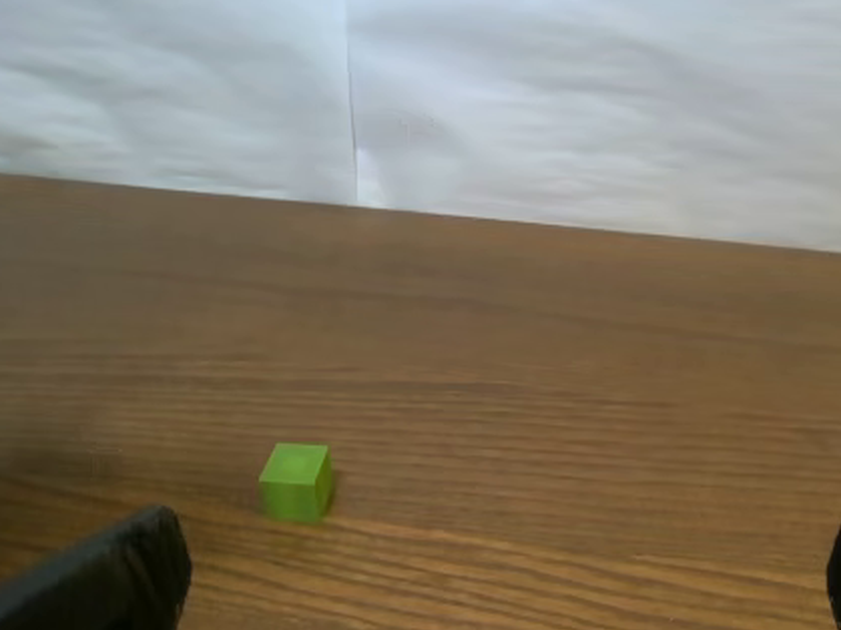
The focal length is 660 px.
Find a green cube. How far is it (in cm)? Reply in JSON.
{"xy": [298, 480], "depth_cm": 30.6}
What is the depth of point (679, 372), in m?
0.443
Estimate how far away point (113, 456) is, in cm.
34.7
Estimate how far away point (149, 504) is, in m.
0.320
